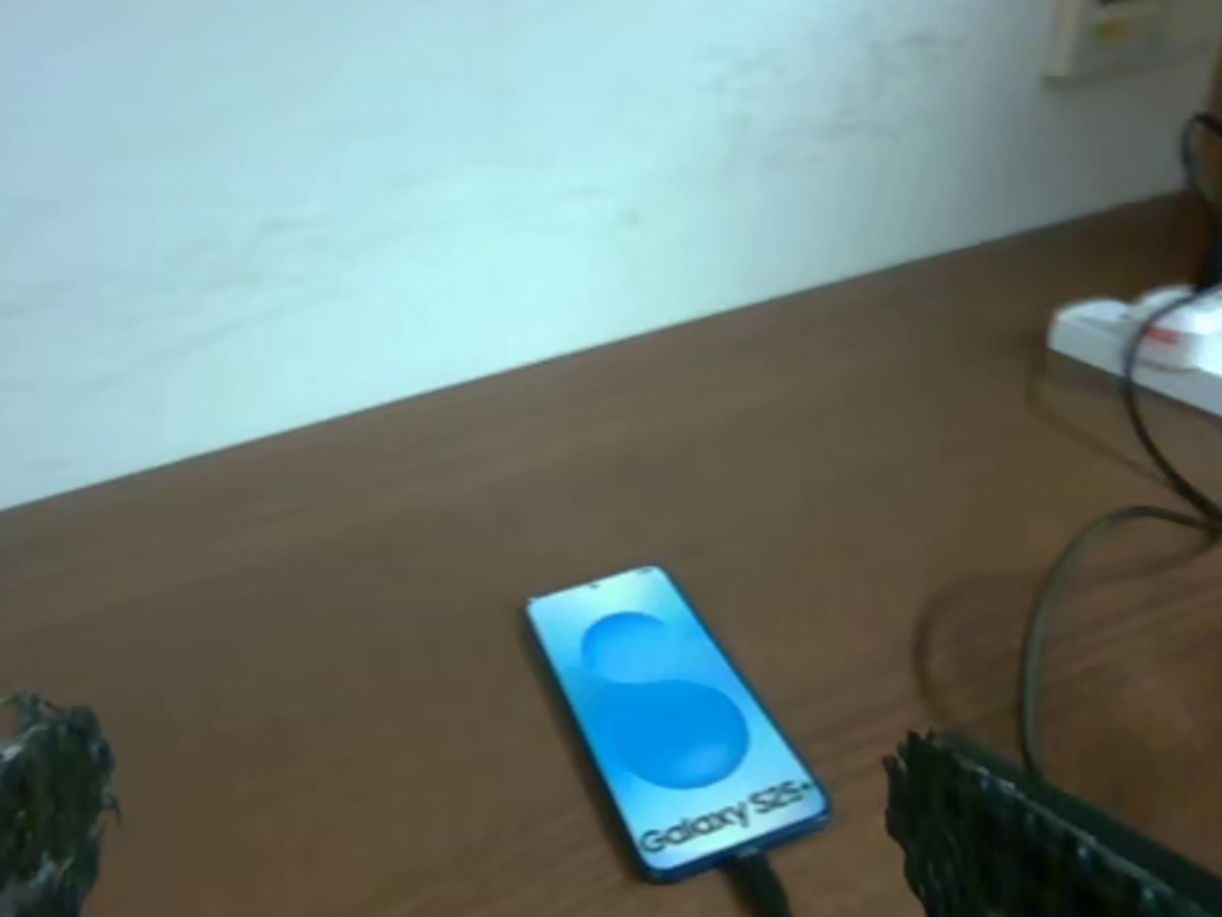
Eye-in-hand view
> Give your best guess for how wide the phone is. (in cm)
7.2
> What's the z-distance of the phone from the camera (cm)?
32.3
